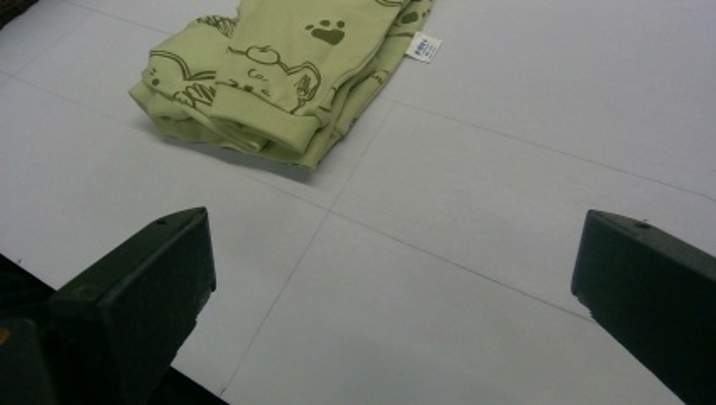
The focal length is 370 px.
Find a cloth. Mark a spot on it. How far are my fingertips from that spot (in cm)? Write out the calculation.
Where the fingertips would meet: at (386, 223), depth ≈ 11.2 cm
Cloth: at (259, 85), depth ≈ 22.3 cm
Forward = object depth - fingertip depth = 22.3 - 11.2 = 11.1 cm
Right of the fingertips ≈ -6.8 cm
Down from the fingertips ≈ -7.7 cm
Total distance = sqrt(forward^2 + right^2 + down^2) = sqrt(11.1^2 + (-6.8)^2 + (-7.7)^2) = 15.1 cm
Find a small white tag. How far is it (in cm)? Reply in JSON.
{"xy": [424, 46], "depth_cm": 27.2}
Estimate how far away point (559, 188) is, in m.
0.207
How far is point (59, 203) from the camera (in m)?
0.235
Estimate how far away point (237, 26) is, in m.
0.252
